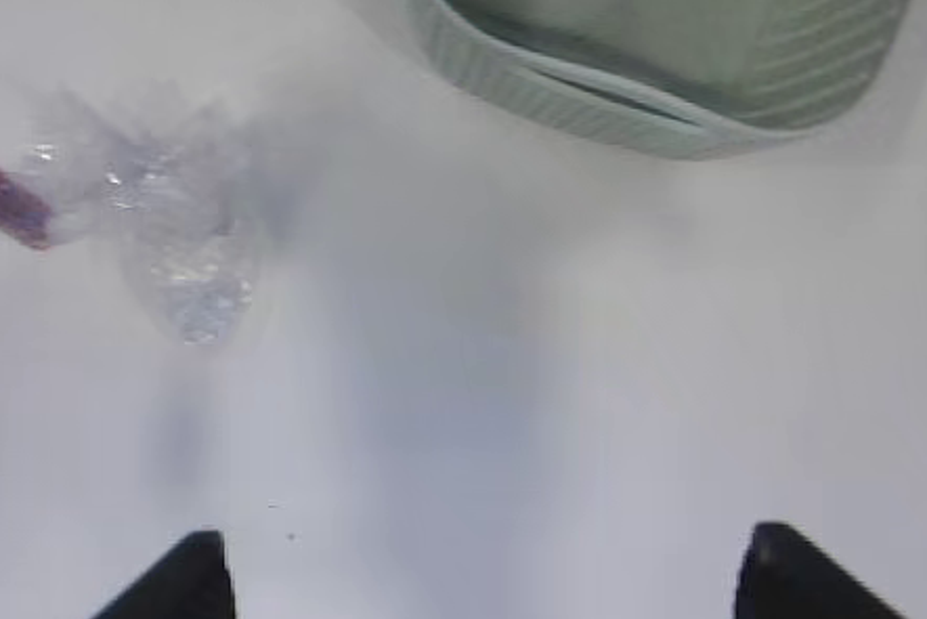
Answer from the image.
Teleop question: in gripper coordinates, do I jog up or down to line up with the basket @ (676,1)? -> Up.
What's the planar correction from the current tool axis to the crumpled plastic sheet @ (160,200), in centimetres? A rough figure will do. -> 11 cm to the left, 3 cm down.
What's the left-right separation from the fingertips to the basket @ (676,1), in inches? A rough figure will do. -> 3 in to the right.
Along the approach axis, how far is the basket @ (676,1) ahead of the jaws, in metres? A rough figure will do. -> Roughly 0.30 m.
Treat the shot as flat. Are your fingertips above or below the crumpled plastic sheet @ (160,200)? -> Below.
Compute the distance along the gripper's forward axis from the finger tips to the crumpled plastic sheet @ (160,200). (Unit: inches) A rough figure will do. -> Roughly 10 in.
